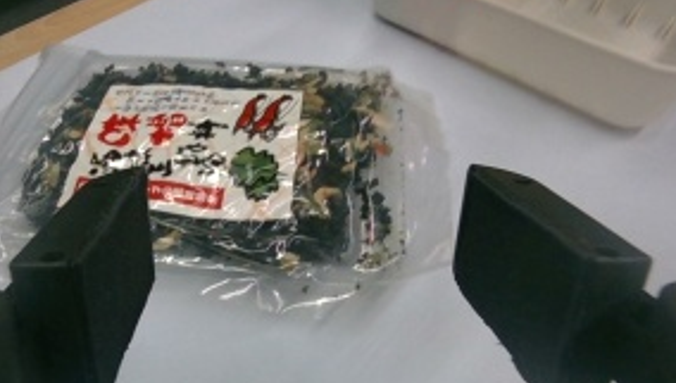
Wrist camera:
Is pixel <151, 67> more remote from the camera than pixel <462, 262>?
Yes
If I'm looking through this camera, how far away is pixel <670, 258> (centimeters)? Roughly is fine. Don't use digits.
Twenty-nine centimetres
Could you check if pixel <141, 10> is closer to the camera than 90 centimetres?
Yes
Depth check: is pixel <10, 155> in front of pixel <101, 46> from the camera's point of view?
Yes
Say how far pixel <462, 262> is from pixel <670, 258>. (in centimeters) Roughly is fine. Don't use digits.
Twenty-three centimetres
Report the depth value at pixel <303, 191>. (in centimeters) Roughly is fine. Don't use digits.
Twenty-six centimetres
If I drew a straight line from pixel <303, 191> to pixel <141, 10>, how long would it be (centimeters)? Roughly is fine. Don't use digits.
Twenty-five centimetres
